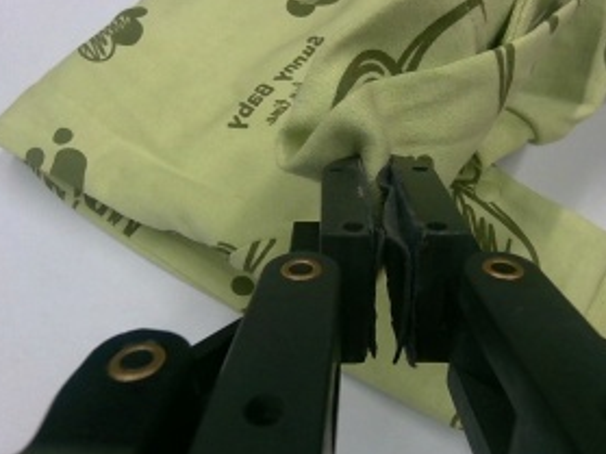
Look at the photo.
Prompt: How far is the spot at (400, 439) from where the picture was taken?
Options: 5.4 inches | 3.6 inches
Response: 5.4 inches

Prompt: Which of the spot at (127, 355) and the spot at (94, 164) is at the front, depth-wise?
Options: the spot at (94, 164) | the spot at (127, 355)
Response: the spot at (127, 355)

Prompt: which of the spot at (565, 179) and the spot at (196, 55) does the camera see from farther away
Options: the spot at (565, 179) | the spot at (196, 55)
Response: the spot at (196, 55)

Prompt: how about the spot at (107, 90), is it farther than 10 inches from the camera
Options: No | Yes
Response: No

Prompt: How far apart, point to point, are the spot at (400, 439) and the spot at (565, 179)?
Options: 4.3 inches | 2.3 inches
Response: 4.3 inches

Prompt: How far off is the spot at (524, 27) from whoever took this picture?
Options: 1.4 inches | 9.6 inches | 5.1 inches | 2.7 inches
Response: 5.1 inches

